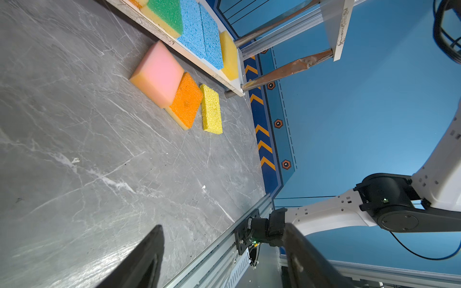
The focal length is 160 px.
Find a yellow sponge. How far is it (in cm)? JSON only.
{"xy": [210, 102], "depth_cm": 45.4}
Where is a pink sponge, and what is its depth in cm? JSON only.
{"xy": [157, 75], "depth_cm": 28.8}
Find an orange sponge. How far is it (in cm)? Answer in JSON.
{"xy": [183, 109], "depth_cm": 34.5}
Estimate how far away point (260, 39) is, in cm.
85.9
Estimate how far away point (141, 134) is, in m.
0.274
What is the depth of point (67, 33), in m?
0.210
